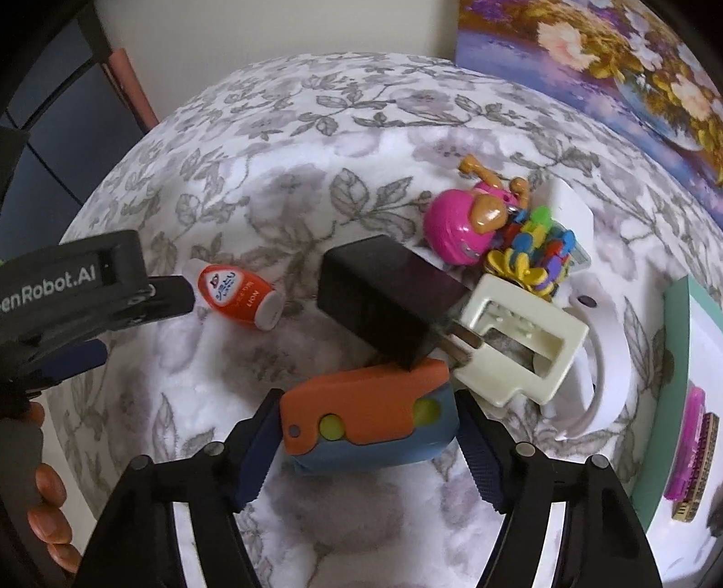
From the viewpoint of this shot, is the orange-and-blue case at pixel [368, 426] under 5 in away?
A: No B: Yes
B
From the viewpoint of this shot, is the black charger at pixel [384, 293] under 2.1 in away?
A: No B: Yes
A
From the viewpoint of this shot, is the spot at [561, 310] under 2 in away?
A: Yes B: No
B
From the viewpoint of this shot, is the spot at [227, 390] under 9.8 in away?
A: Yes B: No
A
